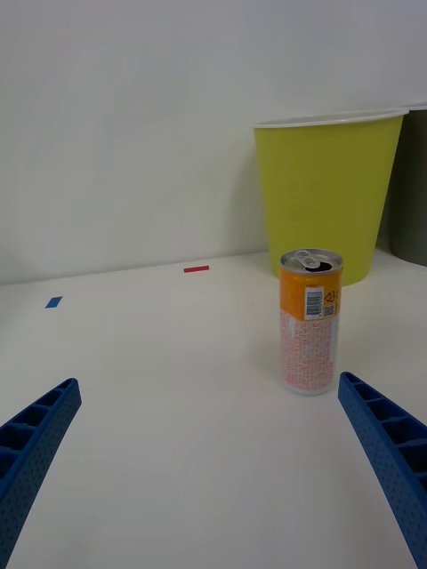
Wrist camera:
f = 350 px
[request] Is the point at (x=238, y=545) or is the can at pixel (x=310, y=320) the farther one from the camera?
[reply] The can at pixel (x=310, y=320).
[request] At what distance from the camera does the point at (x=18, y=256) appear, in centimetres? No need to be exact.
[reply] 65 centimetres.
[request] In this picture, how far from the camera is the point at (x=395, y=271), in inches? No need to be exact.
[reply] 22 inches.
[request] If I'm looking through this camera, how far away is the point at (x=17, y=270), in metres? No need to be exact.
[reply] 0.66 metres.
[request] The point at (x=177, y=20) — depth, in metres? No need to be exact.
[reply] 0.50 metres.
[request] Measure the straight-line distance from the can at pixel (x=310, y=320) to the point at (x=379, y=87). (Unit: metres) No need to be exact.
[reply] 0.48 metres.
